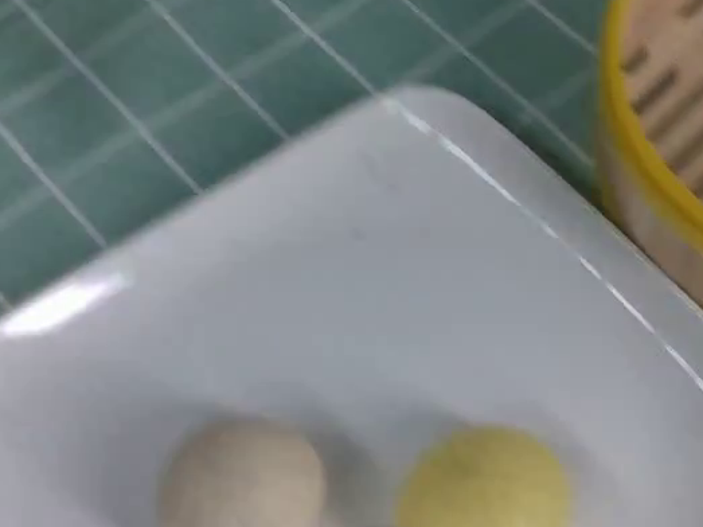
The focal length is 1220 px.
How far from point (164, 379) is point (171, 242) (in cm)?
5.2

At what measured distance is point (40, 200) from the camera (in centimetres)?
50.4

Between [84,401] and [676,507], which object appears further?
[84,401]

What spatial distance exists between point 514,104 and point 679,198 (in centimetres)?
12.6

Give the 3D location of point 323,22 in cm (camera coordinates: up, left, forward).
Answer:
(10.3, 1.1, 53.4)

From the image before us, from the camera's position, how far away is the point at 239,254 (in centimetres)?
46.8

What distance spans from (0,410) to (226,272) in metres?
0.090

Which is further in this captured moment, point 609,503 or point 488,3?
point 488,3

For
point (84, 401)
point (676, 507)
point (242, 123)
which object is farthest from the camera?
point (242, 123)

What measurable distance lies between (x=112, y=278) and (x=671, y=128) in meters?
0.211

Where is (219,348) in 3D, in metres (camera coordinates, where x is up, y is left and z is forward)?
(-0.031, 0.047, 0.451)

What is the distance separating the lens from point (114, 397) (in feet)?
1.466

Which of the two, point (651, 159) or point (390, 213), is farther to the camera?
point (390, 213)

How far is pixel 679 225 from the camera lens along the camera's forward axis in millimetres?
389

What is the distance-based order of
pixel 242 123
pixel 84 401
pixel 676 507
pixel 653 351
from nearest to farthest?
1. pixel 676 507
2. pixel 653 351
3. pixel 84 401
4. pixel 242 123

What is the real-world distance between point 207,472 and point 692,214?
0.563 feet

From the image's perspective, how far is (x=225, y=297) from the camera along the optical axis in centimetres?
46.1

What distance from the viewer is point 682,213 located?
1.262 ft

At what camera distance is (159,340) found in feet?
1.495

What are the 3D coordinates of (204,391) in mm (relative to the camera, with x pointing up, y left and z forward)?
(-45, 51, 442)

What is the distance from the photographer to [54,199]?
1.651ft

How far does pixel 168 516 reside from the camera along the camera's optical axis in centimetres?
38.8

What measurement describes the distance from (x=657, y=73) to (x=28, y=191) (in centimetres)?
25.0
